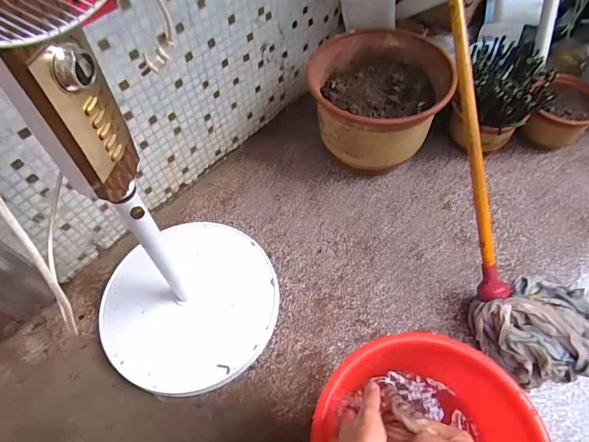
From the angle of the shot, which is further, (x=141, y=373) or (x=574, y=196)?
(x=574, y=196)

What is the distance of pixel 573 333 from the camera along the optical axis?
73.2 cm

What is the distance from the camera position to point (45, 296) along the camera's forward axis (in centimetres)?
91.1

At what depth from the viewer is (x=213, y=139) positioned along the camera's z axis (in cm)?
104.1

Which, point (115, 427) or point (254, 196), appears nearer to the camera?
point (115, 427)

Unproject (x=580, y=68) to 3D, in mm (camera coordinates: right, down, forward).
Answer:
(878, -468, 1215)

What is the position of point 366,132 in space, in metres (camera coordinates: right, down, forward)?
(0.162, -0.198, 0.880)

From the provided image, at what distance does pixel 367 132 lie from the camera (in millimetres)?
879

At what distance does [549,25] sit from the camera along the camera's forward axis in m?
0.943

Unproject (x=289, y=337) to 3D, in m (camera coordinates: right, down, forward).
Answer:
(-0.010, 0.253, 0.851)

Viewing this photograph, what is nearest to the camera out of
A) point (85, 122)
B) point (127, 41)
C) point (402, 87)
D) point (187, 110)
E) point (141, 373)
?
point (85, 122)

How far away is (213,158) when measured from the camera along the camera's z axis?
1086mm

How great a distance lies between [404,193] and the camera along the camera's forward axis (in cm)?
103.1

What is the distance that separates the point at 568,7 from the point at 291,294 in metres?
1.085

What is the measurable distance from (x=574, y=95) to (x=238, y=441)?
1320mm

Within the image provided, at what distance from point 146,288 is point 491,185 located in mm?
886

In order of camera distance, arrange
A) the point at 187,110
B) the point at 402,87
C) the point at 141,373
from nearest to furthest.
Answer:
the point at 141,373
the point at 187,110
the point at 402,87

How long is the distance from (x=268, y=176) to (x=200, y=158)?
0.186 metres

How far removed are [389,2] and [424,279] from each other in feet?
2.354

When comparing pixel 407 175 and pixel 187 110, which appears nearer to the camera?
pixel 187 110

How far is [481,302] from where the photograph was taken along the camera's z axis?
800 millimetres

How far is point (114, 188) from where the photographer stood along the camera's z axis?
48.3cm

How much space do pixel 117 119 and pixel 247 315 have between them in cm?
50.6
